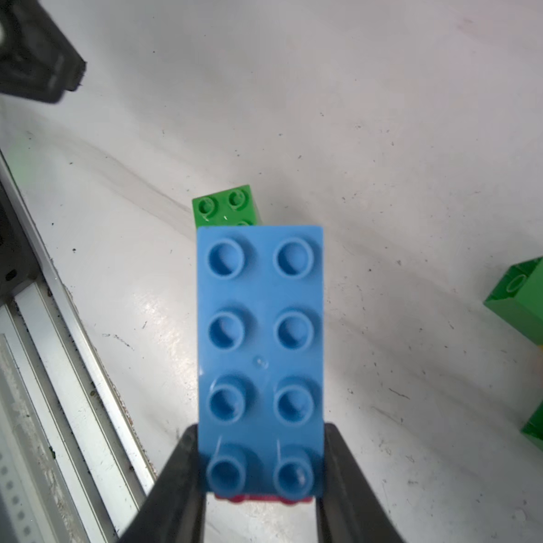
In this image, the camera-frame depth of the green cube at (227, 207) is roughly 16.0 cm.
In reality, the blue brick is 3.1 cm wide.
